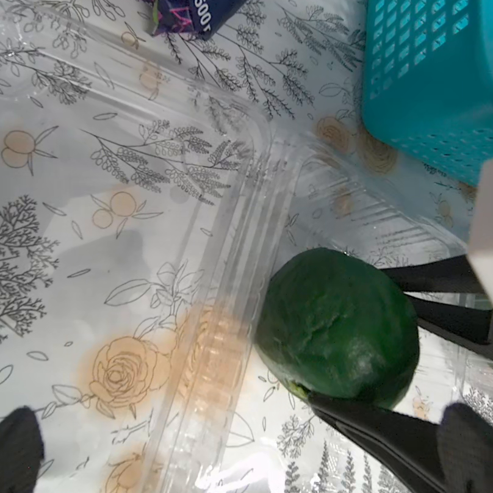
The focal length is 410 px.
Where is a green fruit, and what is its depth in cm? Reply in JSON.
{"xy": [336, 335], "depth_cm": 15.9}
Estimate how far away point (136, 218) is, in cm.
18.7
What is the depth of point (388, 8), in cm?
26.3
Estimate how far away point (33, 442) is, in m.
0.09
